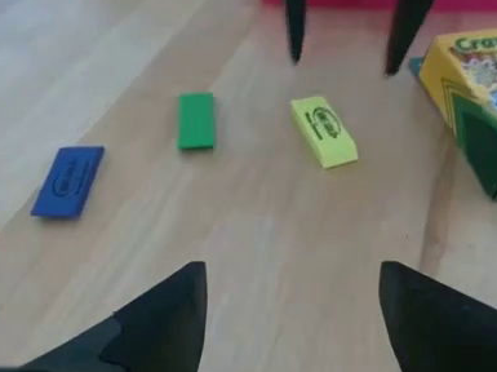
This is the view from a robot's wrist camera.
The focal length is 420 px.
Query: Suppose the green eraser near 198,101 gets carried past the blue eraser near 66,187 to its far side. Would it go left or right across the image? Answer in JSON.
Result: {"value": "left"}
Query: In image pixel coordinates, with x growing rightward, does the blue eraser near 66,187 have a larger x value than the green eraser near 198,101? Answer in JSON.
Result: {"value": "no"}
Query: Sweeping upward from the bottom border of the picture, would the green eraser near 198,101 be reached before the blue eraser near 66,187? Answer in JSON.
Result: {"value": "no"}
